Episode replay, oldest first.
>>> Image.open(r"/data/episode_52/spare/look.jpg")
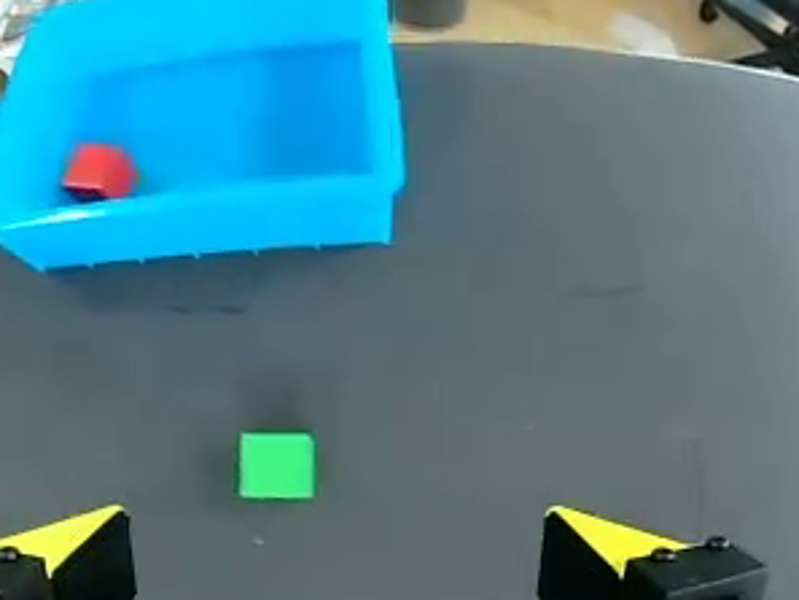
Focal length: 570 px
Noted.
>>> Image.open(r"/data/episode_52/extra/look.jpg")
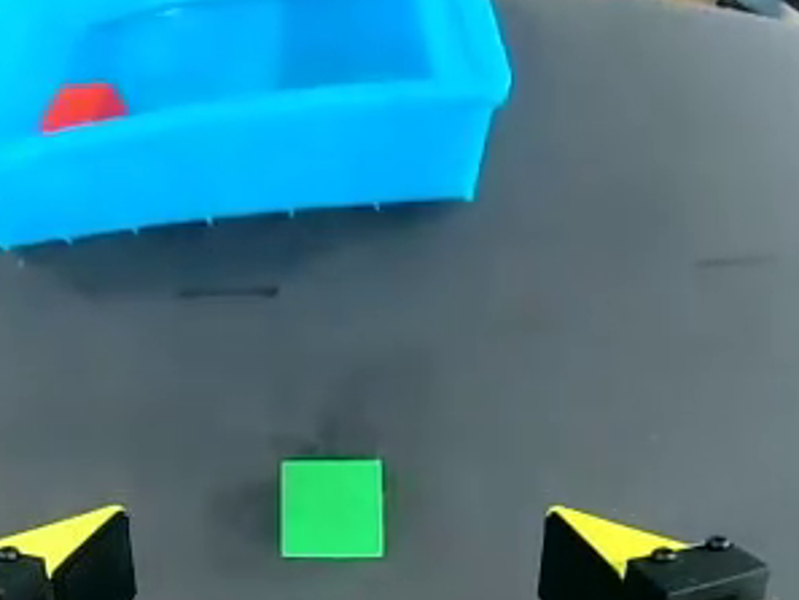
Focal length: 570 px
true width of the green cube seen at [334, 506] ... 1.2 inches
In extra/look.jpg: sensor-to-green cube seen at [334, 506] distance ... 6.2 inches
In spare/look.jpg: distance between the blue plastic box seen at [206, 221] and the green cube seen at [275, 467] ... 4.7 inches
